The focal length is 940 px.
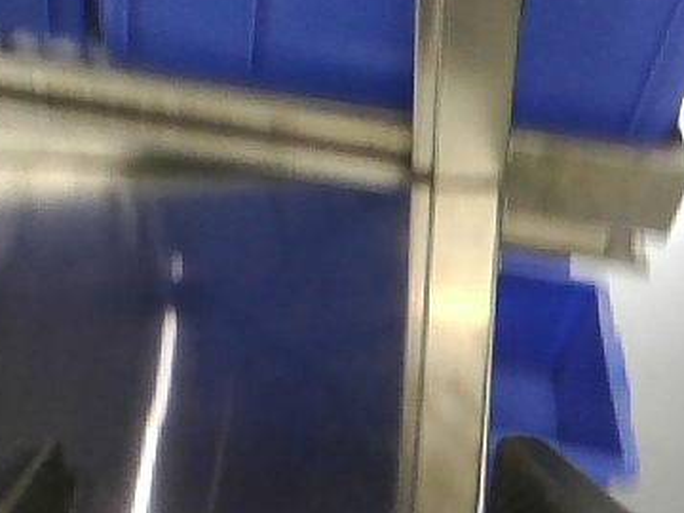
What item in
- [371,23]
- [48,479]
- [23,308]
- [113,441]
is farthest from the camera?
[371,23]

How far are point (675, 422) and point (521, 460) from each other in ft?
4.471

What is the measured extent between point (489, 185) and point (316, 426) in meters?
0.254

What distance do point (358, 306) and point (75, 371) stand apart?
6.39 inches

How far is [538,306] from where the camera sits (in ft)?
3.775

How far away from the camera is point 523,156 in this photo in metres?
0.694

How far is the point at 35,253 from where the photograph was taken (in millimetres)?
586

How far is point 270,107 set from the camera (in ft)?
2.274

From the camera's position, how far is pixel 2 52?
2.329ft

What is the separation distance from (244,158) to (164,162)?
0.196 ft

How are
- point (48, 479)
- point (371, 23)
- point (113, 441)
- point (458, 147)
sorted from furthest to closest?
point (371, 23) > point (458, 147) > point (113, 441) > point (48, 479)

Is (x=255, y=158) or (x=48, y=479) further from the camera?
(x=255, y=158)

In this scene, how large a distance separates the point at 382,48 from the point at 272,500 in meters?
0.390

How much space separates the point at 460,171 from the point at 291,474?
28.3cm

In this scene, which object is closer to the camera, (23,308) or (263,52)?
(23,308)

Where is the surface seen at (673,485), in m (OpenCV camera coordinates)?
(0.441, 0.307, 1.296)

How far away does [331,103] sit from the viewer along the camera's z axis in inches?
27.75

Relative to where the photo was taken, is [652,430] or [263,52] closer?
[263,52]

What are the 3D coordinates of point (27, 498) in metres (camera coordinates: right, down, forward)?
(-0.034, 0.026, 0.100)

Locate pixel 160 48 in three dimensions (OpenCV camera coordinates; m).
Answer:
(-0.142, -0.164, 0.736)

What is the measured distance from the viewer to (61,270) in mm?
571

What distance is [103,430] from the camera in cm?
46.1

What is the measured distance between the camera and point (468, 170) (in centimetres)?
64.7
